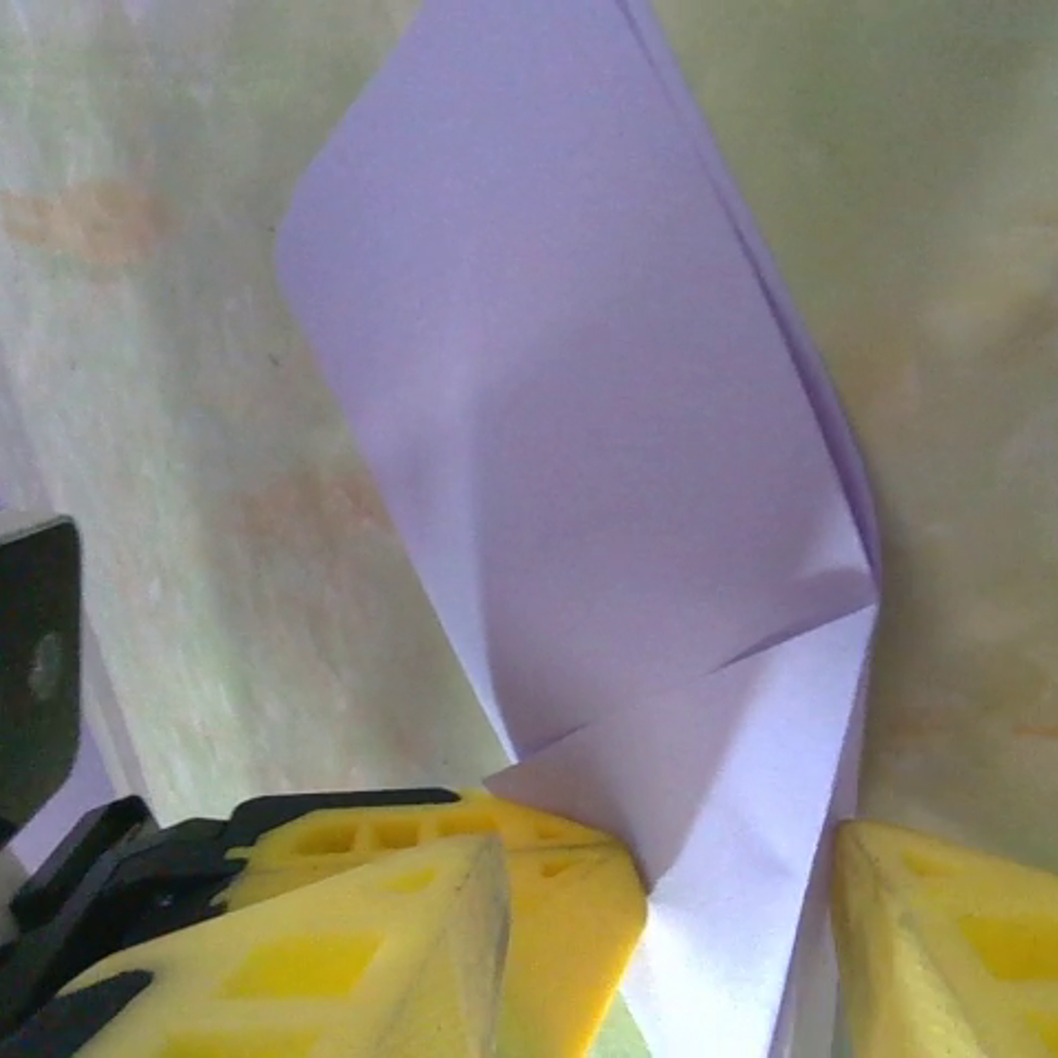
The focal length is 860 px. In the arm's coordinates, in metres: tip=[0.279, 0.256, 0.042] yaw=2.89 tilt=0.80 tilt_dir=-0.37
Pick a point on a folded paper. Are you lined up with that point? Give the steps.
Folded paper: pixel (583, 441)
Where the gripper would land if lowered straight down: (822, 756)
Offset right in the picture ≈ -0.043 m
Offset up in the picture ≈ 0.035 m
Picture right, in the arm's axes = (cos(yaw), sin(yaw)) = (cos(2.89), sin(2.89)) = (-0.969, 0.249)
Picture up, in the arm's axes = (-sin(yaw), cos(yaw)) = (-0.249, -0.969)
Move = offset right · picture right + offset up · picture up = -0.043 · (-0.969, 0.249) + 0.035 · (-0.249, -0.969) = (0.033, -0.045) m
Target = tip + move = (0.279, 0.256) + (0.033, -0.045) = (0.312, 0.211) m
Length of the move = √(0.033² + (-0.045)²) = 0.056 m
Lined up (within 0.02 m)? 0.056 ≥ 0.02, so no
